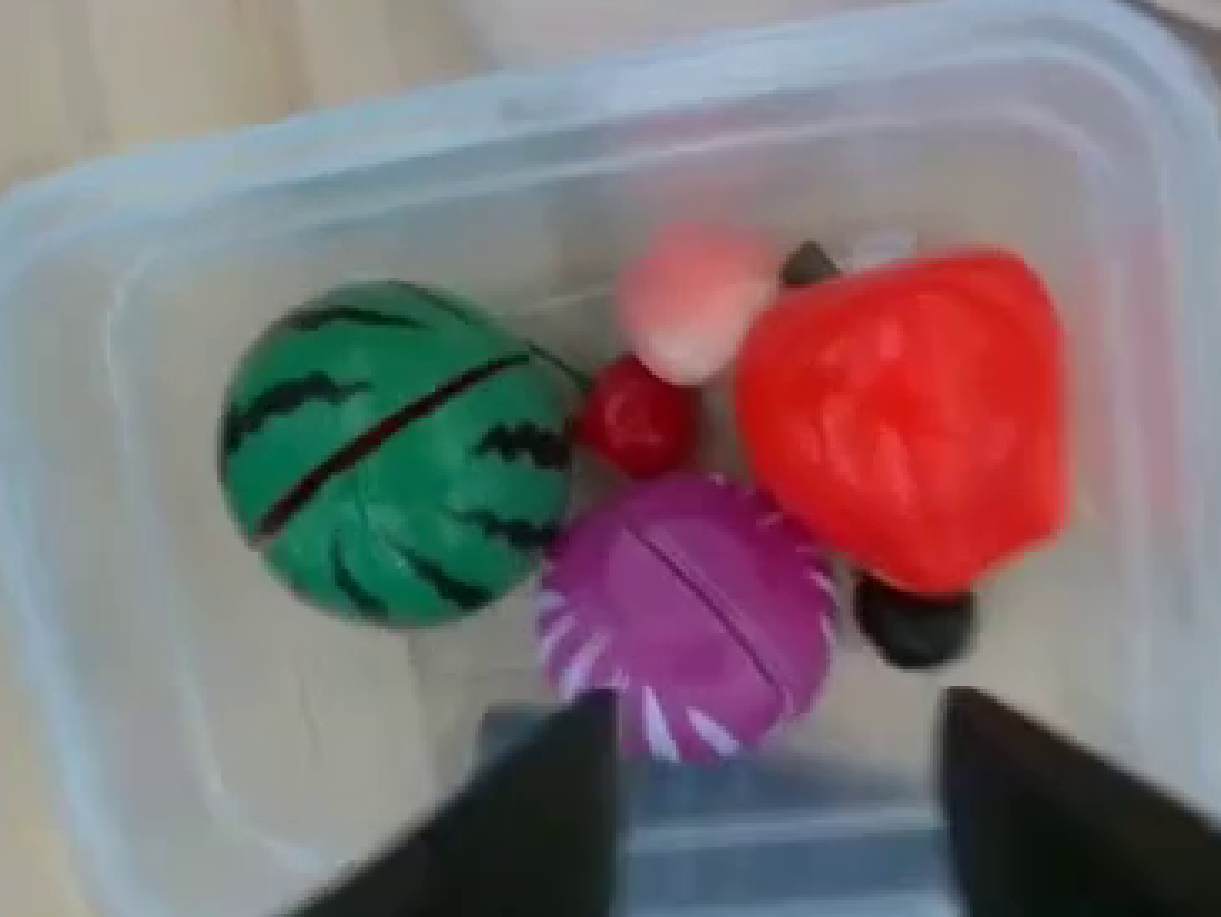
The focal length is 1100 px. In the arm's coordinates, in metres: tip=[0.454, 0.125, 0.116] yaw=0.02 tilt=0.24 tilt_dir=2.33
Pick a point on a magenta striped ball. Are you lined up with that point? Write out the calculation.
Magenta striped ball: pixel (694, 617)
Where the gripper would land: (829, 587)
Gap right in the image: about -0.021 m
Gap up in the image: about -0.004 m
Image right, in the arm's axes = (cos(yaw), sin(yaw)) = (cos(0.02), sin(0.02)) = (1.000, 0.020)
Image up, in the arm's axes = (-sin(yaw), cos(yaw)) = (-0.020, 1.000)
Move = gap right * image right + gap up * image up = -0.021 * (1.000, 0.020) + (-0.004) * (-0.020, 1.000) = (-0.021, -0.004) m
New position = tip + move = (0.454, 0.125) + (-0.021, -0.004) = (0.433, 0.121) m
Distance to move = sqrt((-0.021)^2 + (-0.004)^2) = 0.021 m
Lined up (within 0.02 m)? 0.021 >= 0.02, so no
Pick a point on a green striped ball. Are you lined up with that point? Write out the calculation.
Green striped ball: pixel (396, 450)
Where the gripper would land: (829, 587)
Gap right in the image: about -0.065 m
Gap up in the image: about 0.023 m
Image right, in the arm's axes = (cos(yaw), sin(yaw)) = (cos(0.02), sin(0.02)) = (1.000, 0.020)
Image up, in the arm's axes = (-sin(yaw), cos(yaw)) = (-0.020, 1.000)
Move = gap right * image right + gap up * image up = -0.065 * (1.000, 0.020) + 0.023 * (-0.020, 1.000) = (-0.065, 0.022) m
New position = tip + move = (0.454, 0.125) + (-0.065, 0.022) = (0.389, 0.147) m
Distance to move = sqrt((-0.065)^2 + 0.022^2) = 0.069 m
Lined up (within 0.02 m)? 0.069 >= 0.02, so no
